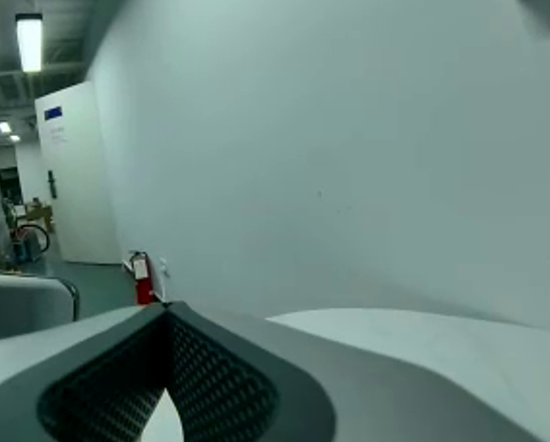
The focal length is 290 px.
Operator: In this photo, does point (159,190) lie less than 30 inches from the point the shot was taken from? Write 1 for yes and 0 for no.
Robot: 0
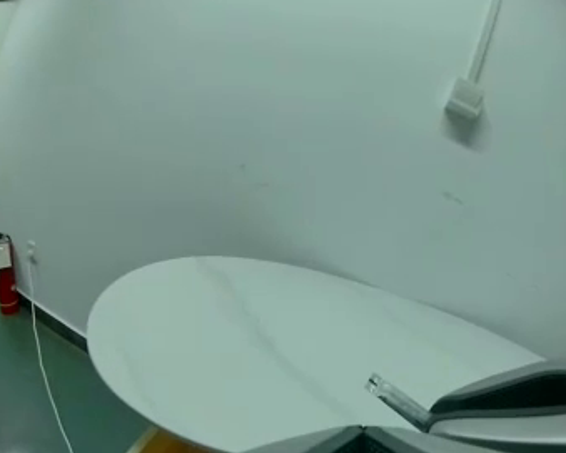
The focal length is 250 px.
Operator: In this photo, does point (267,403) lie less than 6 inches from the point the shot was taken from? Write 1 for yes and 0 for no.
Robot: 0
